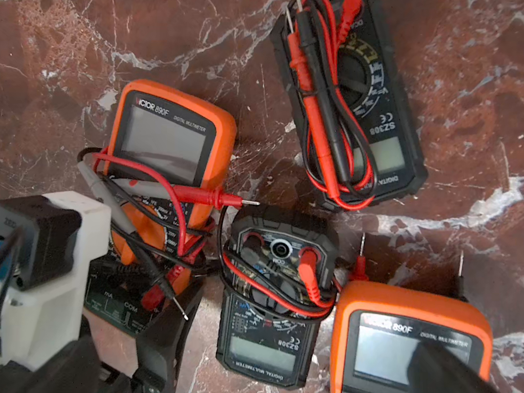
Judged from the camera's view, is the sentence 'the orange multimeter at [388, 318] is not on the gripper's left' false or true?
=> True
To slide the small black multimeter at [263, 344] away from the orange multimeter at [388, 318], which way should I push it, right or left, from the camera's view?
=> Left
